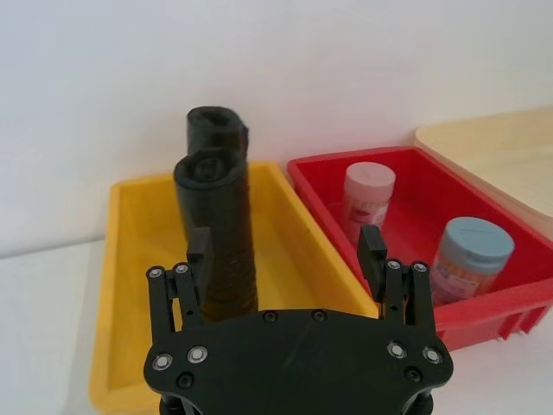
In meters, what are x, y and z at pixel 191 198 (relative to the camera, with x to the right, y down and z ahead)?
(-0.048, -0.006, 0.194)

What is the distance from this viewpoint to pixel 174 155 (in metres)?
0.373

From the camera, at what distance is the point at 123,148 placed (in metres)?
0.345

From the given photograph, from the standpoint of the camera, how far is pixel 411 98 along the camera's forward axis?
0.464 meters

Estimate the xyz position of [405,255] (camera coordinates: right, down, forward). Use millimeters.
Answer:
(150, 54, 392)

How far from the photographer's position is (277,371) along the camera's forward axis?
0.324ft

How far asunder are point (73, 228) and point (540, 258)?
18.62 inches

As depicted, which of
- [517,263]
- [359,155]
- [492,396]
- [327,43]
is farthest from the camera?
[359,155]

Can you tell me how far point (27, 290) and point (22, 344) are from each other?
6.6 centimetres

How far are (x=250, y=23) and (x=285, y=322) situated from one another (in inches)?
11.97

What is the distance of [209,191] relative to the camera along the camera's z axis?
18.9cm

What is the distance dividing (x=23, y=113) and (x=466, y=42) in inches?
20.50

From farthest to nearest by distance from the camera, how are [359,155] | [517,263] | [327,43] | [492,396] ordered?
1. [359,155]
2. [327,43]
3. [517,263]
4. [492,396]

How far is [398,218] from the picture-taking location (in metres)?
0.453

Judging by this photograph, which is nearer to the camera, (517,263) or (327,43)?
(517,263)

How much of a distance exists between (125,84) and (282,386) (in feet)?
0.990

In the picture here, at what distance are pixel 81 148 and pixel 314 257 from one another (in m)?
0.246

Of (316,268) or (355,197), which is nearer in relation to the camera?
(316,268)

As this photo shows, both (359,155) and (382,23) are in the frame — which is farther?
(359,155)

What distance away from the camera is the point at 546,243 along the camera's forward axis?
0.302 meters

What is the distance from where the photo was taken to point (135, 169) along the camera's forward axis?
0.367 meters

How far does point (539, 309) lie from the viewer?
290 millimetres

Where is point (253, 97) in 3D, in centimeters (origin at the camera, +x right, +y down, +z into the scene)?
(-2.4, -12.0, 36.5)
